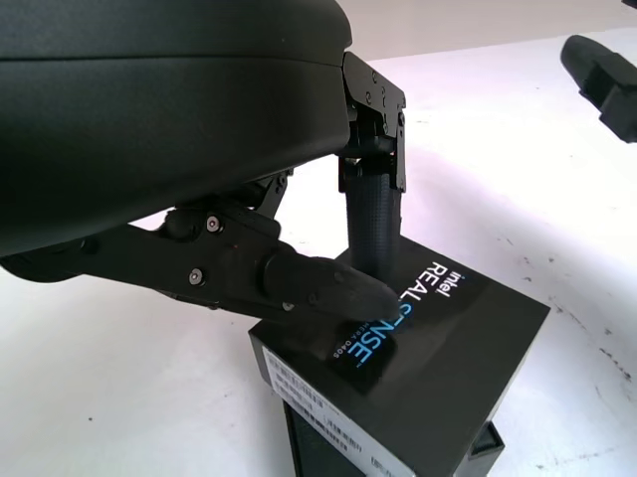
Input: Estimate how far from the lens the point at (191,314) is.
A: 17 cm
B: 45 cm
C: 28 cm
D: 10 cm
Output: C
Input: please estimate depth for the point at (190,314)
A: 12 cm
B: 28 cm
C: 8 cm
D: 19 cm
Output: B
